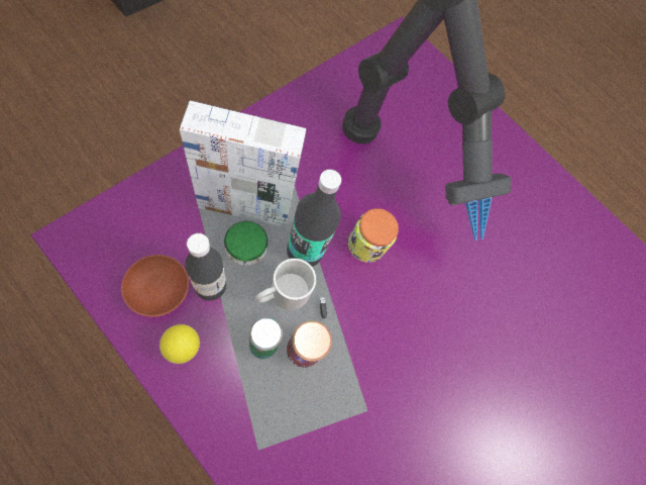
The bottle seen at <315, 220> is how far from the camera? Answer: Around 69.4 centimeters.
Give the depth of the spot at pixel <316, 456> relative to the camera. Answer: Around 76.4 centimeters.
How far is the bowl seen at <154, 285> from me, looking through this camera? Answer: Around 82.0 centimeters.
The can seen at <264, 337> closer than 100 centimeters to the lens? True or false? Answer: True.
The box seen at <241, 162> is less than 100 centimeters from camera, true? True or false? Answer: True.
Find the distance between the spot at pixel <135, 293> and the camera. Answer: Around 80.6 centimeters.
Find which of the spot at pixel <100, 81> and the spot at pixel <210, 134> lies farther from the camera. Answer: The spot at pixel <100, 81>.
